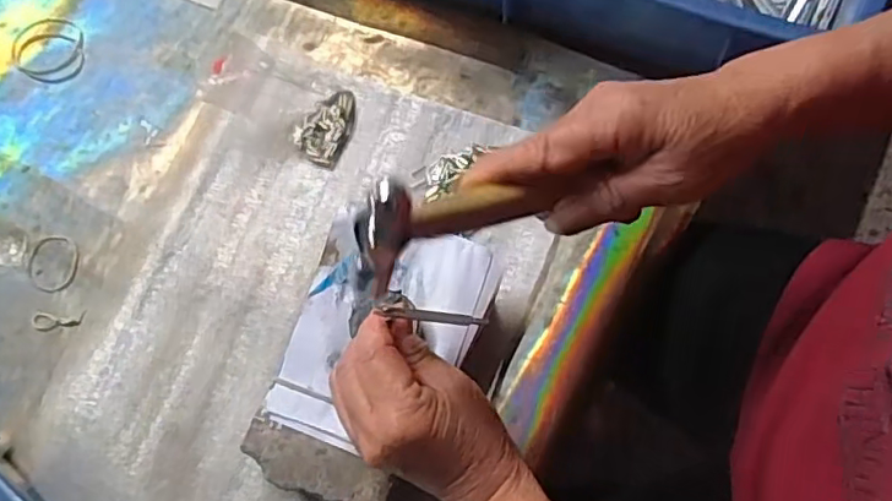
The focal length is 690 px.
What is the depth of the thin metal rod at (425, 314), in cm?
33.7
